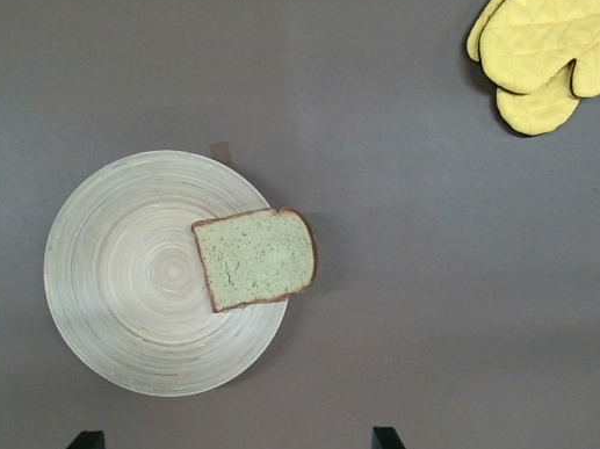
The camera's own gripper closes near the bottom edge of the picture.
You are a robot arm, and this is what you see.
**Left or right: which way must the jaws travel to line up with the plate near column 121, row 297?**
My answer: left.

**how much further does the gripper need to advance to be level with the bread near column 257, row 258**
37.3 centimetres forward.

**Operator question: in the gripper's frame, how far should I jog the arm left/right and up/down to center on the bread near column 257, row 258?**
The gripper should go 0.5 centimetres left and 4.1 centimetres up.

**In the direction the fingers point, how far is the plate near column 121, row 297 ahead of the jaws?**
41.1 centimetres more.

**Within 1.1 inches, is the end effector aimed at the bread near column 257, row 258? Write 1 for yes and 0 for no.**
0

